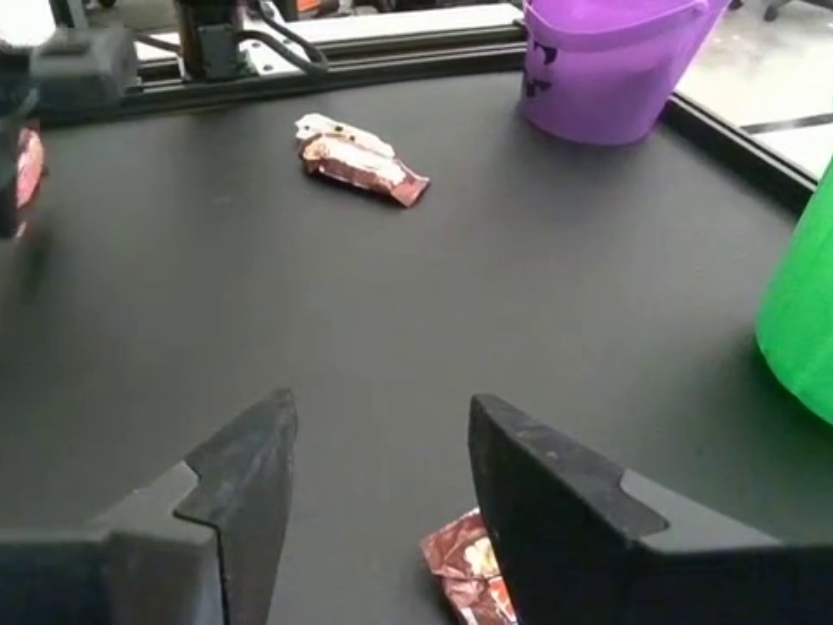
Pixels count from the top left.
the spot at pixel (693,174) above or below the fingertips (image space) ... Above.
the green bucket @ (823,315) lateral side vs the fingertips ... Right.
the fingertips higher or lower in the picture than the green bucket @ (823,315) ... Lower.
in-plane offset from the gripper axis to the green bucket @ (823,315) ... 21cm to the right and 3cm down.
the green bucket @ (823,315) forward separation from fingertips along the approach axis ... 14cm.
